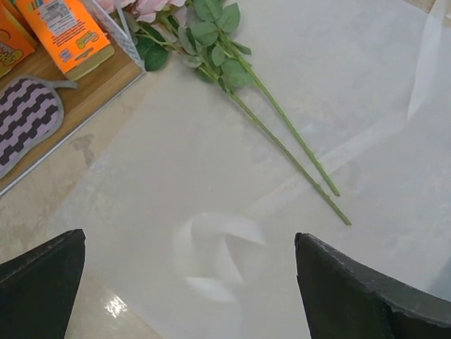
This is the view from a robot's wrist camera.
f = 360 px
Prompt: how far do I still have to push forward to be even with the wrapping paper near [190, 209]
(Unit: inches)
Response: Approximately 8.0 in.

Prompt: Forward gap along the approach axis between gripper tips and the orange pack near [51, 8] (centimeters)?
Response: Approximately 39.2 cm.

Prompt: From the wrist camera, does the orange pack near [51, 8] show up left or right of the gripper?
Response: Left.

